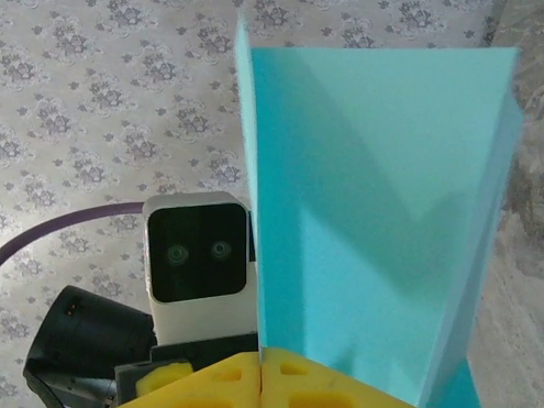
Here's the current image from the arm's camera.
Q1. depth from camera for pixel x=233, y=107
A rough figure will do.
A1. The depth is 60 centimeters.

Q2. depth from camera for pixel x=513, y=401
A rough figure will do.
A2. The depth is 36 centimeters.

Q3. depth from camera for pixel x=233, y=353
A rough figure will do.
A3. The depth is 18 centimeters.

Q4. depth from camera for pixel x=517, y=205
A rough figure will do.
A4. The depth is 43 centimeters.

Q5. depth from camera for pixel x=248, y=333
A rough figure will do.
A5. The depth is 19 centimeters.

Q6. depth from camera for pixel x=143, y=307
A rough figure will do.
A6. The depth is 60 centimeters.

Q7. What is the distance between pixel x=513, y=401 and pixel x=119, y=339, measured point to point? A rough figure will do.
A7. Straight line: 33 centimeters.

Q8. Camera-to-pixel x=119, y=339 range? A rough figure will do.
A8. Maybe 24 centimeters.

